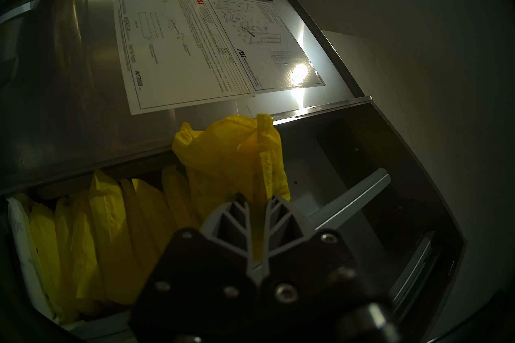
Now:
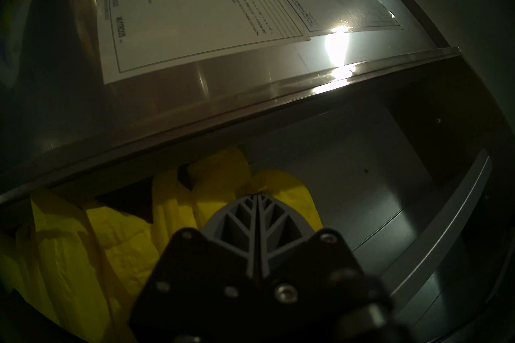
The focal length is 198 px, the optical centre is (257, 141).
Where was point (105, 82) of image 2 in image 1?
[132, 114]
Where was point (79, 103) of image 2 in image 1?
[115, 124]
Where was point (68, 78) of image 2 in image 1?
[105, 107]
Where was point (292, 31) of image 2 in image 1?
[244, 89]
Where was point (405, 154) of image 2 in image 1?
[327, 172]
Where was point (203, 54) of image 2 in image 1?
[190, 102]
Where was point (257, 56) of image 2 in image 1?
[221, 106]
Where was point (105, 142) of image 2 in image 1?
[142, 147]
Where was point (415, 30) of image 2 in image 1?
[337, 84]
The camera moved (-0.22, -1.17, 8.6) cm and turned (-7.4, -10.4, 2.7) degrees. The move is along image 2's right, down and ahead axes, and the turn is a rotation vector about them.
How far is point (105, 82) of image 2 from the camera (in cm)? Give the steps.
Same point in image 1: (132, 114)
Lens distortion: too large to triangulate
Depth ≈ 9.2 cm
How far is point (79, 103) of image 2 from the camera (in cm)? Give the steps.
Same point in image 1: (115, 124)
Lens distortion: too large to triangulate
Depth ≈ 8.5 cm
